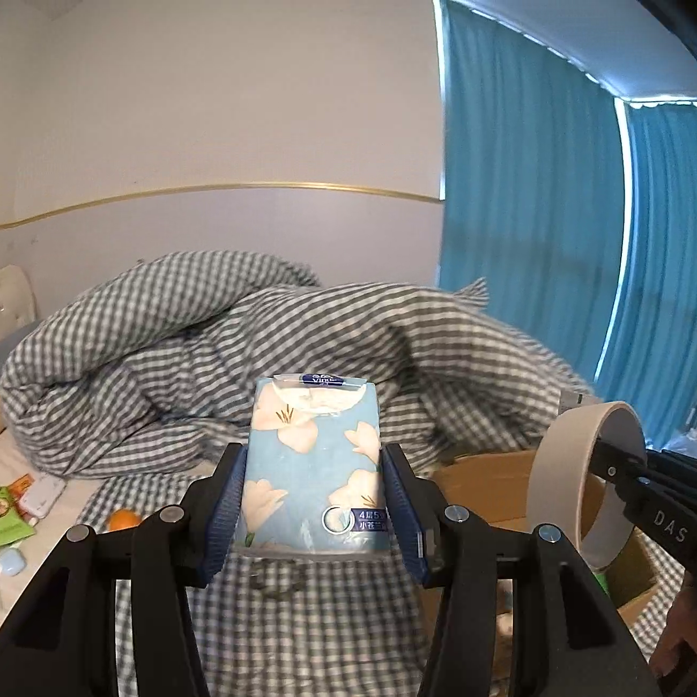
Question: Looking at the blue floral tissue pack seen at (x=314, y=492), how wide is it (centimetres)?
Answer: 4.6 centimetres.

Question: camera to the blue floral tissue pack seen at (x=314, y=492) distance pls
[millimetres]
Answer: 105 millimetres.

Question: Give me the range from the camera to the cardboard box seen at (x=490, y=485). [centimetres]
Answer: 42.1 centimetres.

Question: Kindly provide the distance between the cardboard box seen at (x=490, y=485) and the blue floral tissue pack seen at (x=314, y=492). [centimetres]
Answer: 43.4 centimetres.

